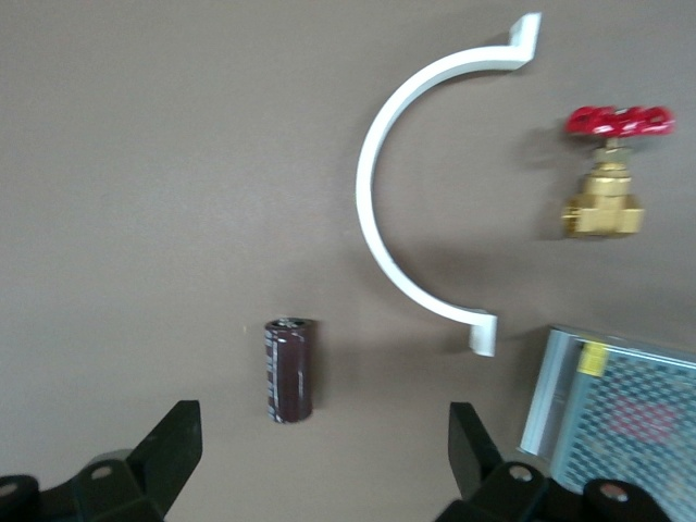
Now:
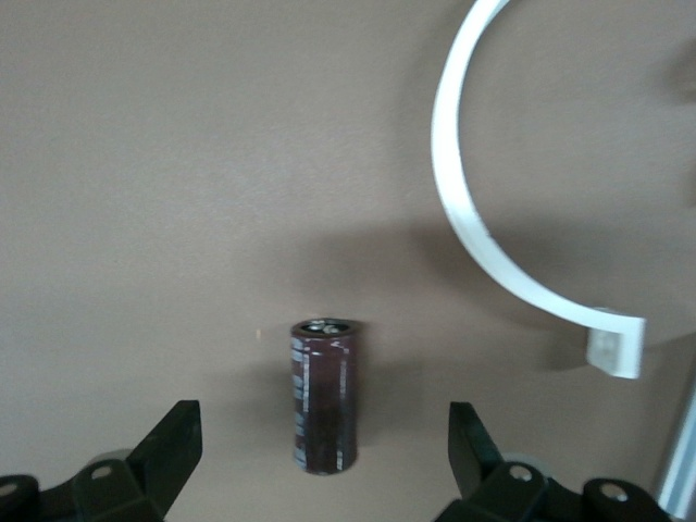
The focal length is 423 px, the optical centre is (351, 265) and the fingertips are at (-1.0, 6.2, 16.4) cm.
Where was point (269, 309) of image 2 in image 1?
[251, 311]
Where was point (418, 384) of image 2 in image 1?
[354, 362]
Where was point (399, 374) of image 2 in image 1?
[341, 356]
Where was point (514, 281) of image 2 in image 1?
[415, 293]
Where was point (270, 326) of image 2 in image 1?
[252, 323]
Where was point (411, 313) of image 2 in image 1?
[349, 314]
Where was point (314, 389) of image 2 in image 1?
[280, 365]
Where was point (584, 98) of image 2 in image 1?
[461, 167]
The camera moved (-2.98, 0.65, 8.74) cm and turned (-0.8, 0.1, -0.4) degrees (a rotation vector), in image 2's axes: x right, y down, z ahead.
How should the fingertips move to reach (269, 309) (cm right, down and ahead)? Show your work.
In image 1: (251, 311)
Lens distortion: small
With the camera's turn undone = (251, 311) rotated by (0.8, -0.1, 0.4) degrees = (250, 304)
Parallax in x = 250 - 269 = -19 px
Pixels from centre = 250 - 351 = -101 px
Depth = (focal length × move right - pixels from centre × move ahead) / parallax = (423 × (-2.98) - (-101) × 8.74) / (-19) = (-1260.54 - (-882.74)) / (-19) = -377.8 / (-19) = 19.9 cm
Right of the camera = (x - centre x) × depth / focal length = (269 - 351) × 19.9 / 423 = -3.9 cm
Down from the camera = (y - centre y) × depth / focal length = (309 - 265) × 19.9 / 423 = 2.1 cm
From the fingertips = (right, down, depth) - fingertips = (-3.9, 2.1, 19.9) - (-1.0, 6.2, 16.4) = (-2.9, -4.1, 3.5) cm
If I closed now, would that point be between the fingertips? no
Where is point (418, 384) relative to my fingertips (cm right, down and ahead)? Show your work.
In image 1: (354, 362)
Lens distortion: small
With the camera's turn undone = (354, 362) rotated by (0.8, -0.1, 0.4) degrees = (353, 356)
Parallax in x = 353 - 418 = -65 px
Pixels from centre = 353 - 351 = 2 px
Depth = (focal length × move right - pixels from centre × move ahead) / parallax = (423 × (-2.98) - 2 × 8.74) / (-65) = (-1260.54 - 17.48) / (-65) = -1278.02 / (-65) = 19.7 cm
Right of the camera = (x - centre x) × depth / focal length = (418 - 351) × 19.7 / 423 = 3.1 cm
Down from the camera = (y - centre y) × depth / focal length = (384 - 265) × 19.7 / 423 = 5.5 cm
From the fingertips = (right, down, depth) - fingertips = (3.1, 5.5, 19.7) - (-1.0, 6.2, 16.4) = (4.1, -0.7, 3.3) cm
If I closed now, would that point be between the fingertips? no
